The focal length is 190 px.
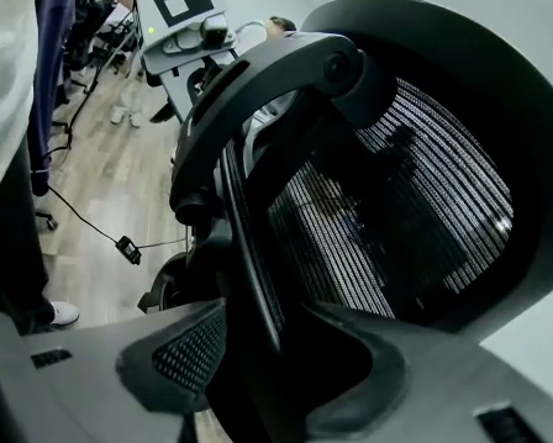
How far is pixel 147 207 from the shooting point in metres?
1.135

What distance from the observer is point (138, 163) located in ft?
4.183

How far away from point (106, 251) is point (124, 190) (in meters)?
0.490

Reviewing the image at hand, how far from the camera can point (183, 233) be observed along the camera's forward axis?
4.065ft

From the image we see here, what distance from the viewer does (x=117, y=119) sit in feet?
4.277

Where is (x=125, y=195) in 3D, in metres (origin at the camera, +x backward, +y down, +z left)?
(-1.052, -0.162, 1.041)

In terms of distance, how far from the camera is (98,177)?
37.77 inches

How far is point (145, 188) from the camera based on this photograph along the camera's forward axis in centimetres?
120.1

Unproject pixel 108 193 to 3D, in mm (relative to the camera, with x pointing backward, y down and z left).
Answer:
(-967, -170, 1126)

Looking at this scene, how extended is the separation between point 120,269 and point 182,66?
1083mm

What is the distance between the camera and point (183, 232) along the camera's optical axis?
124.5 centimetres

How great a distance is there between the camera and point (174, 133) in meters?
1.838

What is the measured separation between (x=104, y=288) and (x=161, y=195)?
0.790m

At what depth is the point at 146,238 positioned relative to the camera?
3.344 feet

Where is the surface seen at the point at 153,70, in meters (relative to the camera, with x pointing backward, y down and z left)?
(-0.131, -0.151, 0.124)

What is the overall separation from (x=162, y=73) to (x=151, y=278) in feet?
3.548
